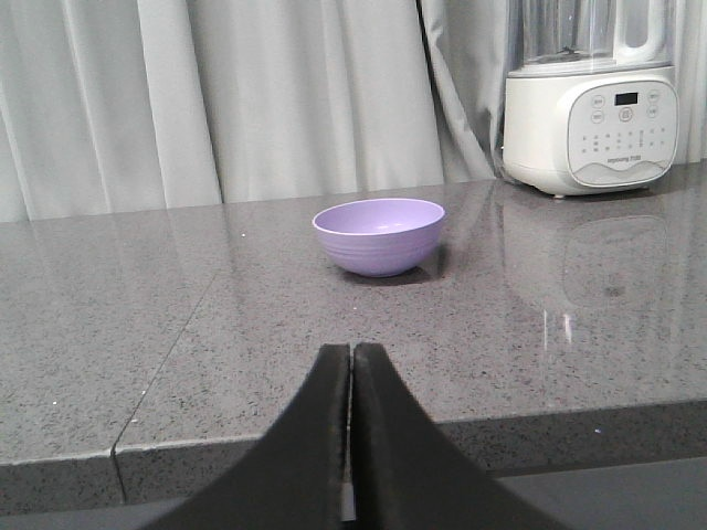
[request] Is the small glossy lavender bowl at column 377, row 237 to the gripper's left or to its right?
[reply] right
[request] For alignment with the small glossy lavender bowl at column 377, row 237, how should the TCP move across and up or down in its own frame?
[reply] 2.5 cm to the right, then 10.2 cm down
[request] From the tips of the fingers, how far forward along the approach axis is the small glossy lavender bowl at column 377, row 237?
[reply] 37.0 cm
